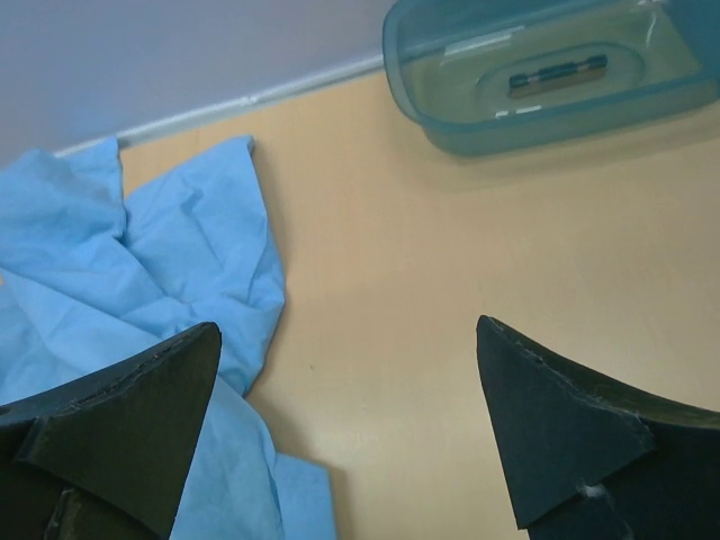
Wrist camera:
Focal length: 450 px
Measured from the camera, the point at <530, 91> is 0.494 m away.
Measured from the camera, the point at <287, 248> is 0.496 m away.
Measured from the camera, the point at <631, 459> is 0.064 m away.
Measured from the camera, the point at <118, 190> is 0.596 m away.
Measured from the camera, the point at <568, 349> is 0.383 m away.
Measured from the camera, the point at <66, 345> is 0.484 m away.
